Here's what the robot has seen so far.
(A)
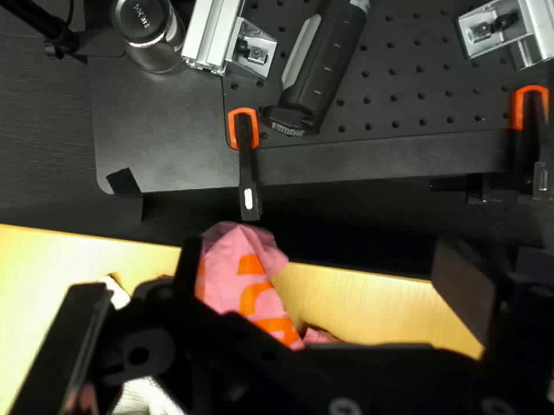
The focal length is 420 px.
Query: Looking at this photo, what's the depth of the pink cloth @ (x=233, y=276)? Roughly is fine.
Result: 42 cm
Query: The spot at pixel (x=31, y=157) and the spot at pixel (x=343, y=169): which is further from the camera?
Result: The spot at pixel (x=31, y=157)
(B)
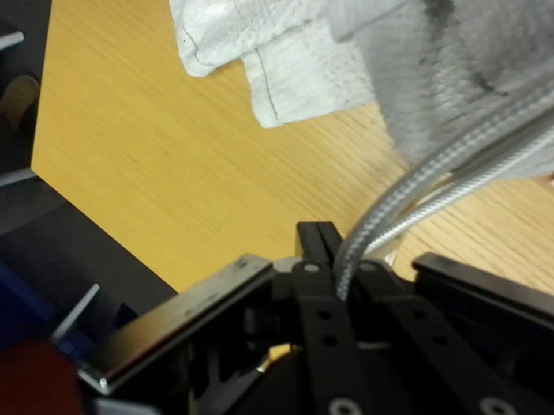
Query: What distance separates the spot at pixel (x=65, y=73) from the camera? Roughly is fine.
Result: 32 cm
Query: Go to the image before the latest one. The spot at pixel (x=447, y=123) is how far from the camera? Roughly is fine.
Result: 45 cm
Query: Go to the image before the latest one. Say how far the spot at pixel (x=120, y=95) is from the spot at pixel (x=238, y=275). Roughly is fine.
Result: 24 cm
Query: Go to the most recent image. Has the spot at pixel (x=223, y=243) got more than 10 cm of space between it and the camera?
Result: Yes
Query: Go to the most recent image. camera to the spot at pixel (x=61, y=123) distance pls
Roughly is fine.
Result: 35 cm
